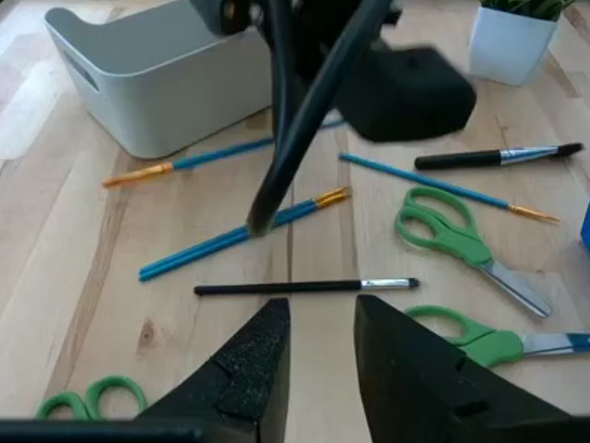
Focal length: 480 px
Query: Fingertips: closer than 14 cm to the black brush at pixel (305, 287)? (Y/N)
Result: N
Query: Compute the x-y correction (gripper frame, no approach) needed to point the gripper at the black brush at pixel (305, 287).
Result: 0.6 cm right; 8.0 cm down
